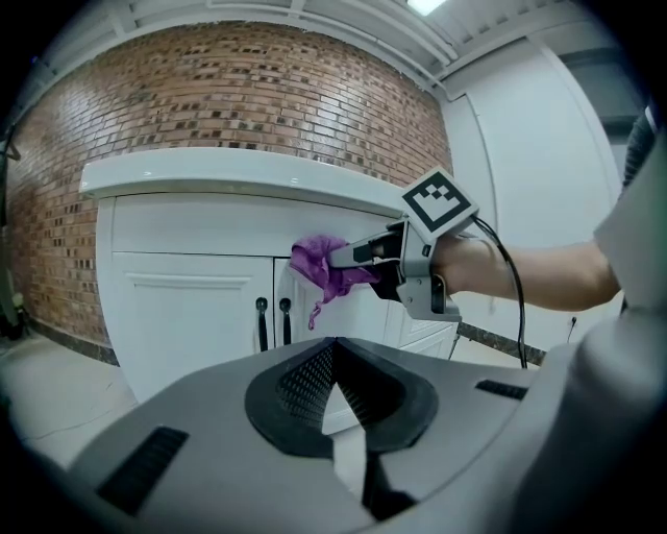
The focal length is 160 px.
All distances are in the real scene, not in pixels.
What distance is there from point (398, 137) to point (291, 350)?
130.4cm

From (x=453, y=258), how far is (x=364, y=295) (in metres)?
0.187

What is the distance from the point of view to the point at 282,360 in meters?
0.073

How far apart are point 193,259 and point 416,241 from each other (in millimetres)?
289

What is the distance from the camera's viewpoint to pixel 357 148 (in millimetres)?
760

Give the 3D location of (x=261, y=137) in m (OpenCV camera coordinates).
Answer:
(-0.330, -0.572, 0.564)

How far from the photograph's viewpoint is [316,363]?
0.081 m

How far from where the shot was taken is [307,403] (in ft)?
0.234

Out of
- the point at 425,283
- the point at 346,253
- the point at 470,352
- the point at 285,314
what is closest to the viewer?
the point at 425,283

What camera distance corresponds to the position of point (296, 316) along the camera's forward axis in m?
0.252

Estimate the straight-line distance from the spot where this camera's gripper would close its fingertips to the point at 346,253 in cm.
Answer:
11.2

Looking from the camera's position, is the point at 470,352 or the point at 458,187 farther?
the point at 470,352

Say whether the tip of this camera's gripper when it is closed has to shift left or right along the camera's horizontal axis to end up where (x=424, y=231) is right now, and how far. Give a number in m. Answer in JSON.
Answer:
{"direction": "right", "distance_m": 0.078}

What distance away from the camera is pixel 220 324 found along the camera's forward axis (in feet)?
0.686

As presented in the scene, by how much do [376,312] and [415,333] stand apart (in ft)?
0.535

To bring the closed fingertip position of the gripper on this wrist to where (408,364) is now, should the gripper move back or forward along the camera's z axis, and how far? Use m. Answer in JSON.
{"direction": "back", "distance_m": 0.043}

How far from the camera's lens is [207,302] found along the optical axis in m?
0.200

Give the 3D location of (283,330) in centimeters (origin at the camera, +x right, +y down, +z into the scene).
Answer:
(-7.6, 10.3, 22.4)

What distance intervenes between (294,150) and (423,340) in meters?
0.908

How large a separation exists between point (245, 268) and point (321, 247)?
0.119 meters

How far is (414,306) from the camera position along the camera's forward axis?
0.524 feet

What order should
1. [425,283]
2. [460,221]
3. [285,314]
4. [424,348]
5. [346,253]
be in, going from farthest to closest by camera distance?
1. [424,348]
2. [285,314]
3. [346,253]
4. [425,283]
5. [460,221]

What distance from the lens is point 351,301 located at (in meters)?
0.293

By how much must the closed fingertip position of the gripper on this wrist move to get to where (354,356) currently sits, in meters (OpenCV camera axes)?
(0.004, 0.001, -0.026)

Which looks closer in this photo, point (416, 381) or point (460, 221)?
point (416, 381)

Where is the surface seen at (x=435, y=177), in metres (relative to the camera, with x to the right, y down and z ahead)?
(0.105, -0.088, 0.135)

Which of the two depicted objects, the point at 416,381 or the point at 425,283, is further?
the point at 425,283
